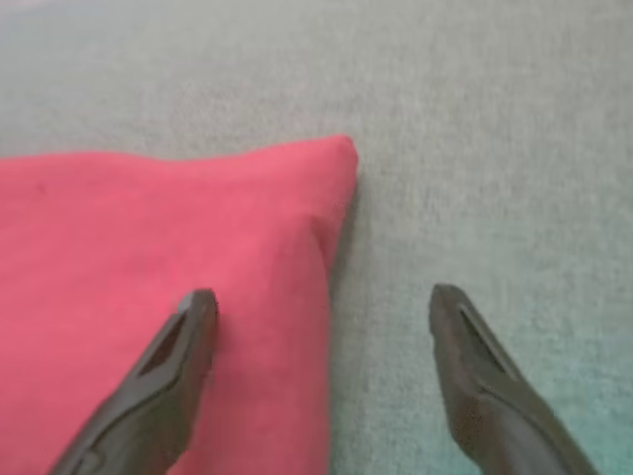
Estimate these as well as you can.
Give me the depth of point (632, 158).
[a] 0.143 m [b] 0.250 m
a
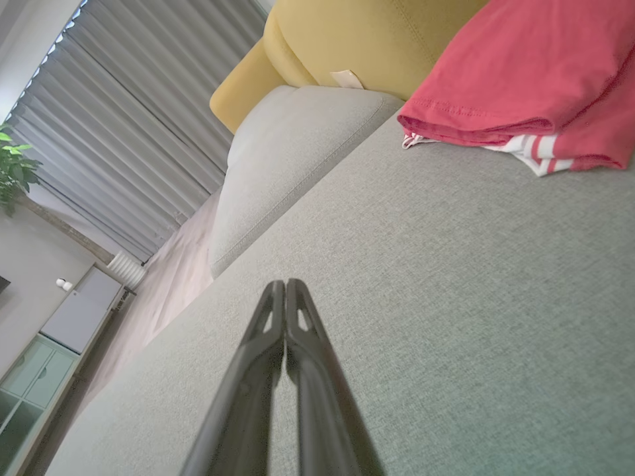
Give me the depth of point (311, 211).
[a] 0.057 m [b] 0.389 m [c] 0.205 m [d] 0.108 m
b
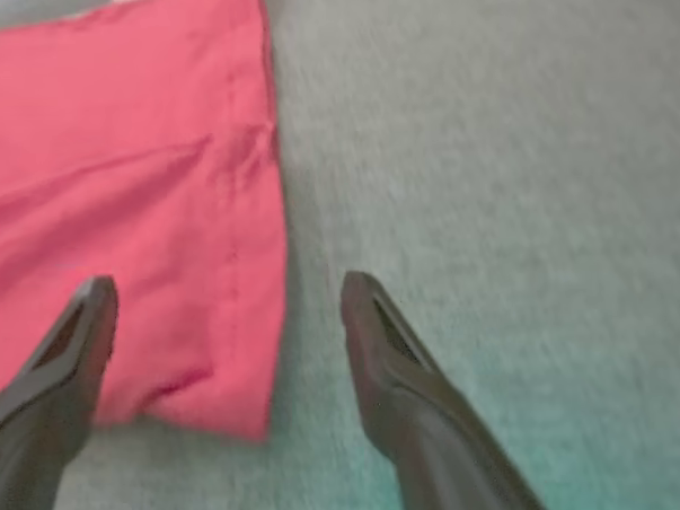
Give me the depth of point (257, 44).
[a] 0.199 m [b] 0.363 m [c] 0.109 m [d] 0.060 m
a
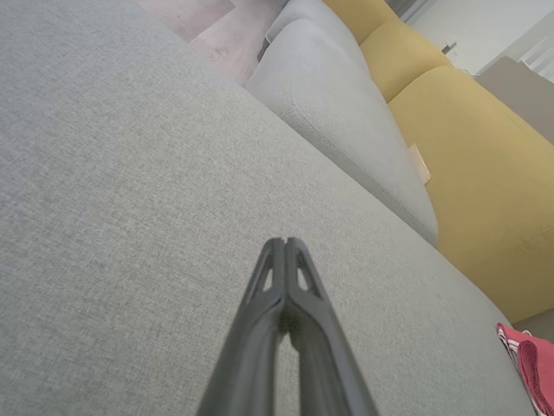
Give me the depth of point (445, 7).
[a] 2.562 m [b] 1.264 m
a
